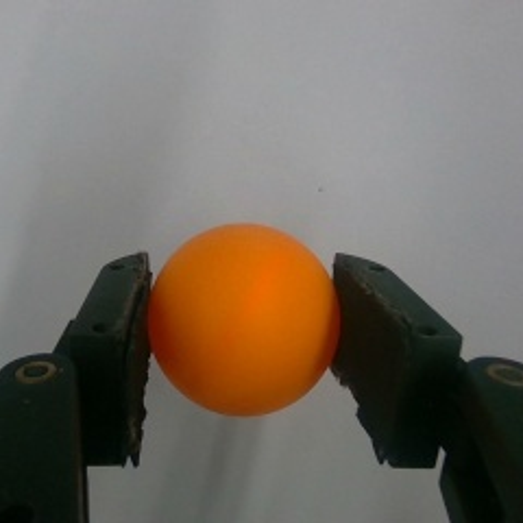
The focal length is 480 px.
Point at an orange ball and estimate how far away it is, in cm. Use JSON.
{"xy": [242, 303], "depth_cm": 7.7}
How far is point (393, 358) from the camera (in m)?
0.068
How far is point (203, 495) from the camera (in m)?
0.158
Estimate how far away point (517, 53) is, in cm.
16.8
